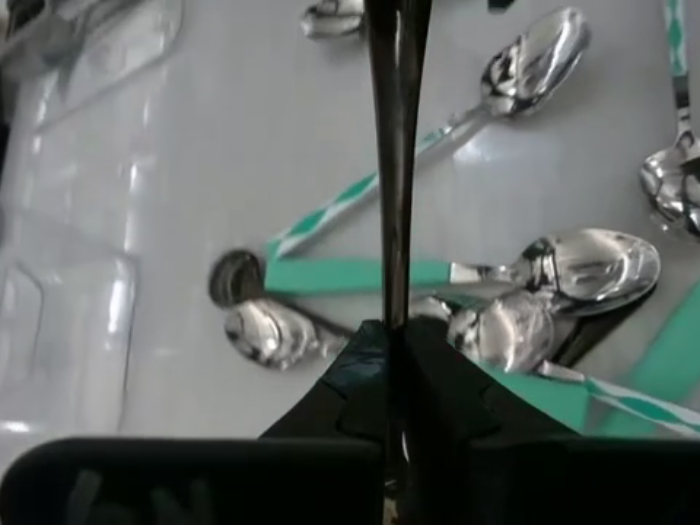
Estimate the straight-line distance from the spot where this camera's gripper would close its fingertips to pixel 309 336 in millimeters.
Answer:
148

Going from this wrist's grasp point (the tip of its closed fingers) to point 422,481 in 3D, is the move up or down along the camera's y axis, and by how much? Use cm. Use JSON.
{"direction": "down", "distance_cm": 1.8}

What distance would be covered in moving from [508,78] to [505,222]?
0.07 meters

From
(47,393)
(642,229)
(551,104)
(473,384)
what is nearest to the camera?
(473,384)

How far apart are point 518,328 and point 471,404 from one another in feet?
0.47

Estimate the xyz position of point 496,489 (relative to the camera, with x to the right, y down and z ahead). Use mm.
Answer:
(16, 24, 51)

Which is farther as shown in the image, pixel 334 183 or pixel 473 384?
pixel 334 183

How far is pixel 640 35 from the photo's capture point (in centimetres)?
22.0

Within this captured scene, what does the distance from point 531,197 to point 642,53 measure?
0.267 feet

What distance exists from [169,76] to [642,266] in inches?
14.67

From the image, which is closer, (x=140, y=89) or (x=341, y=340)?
(x=341, y=340)

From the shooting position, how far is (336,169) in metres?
0.28

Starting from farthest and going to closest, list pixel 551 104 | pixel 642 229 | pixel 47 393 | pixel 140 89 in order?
pixel 140 89, pixel 47 393, pixel 551 104, pixel 642 229

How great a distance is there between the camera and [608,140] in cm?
21.5

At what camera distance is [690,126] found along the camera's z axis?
20.0 cm

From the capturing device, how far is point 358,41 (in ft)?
0.99

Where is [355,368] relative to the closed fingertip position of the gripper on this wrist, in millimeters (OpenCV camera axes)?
(-7, -2, -30)

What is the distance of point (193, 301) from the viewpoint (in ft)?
1.03

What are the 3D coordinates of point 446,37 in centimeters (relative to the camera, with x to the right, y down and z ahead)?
(5.5, -12.9, 27.2)

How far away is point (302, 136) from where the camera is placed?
0.30m

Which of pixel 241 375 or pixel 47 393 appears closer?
pixel 241 375

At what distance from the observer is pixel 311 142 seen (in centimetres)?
30.0

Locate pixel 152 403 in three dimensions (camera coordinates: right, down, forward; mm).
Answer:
(-131, 93, 308)

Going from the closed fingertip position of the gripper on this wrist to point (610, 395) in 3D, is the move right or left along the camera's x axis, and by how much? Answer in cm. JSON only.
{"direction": "right", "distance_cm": 8.8}

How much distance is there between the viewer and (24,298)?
0.41 meters

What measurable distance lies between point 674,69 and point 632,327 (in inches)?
4.44

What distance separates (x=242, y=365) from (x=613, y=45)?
257 millimetres
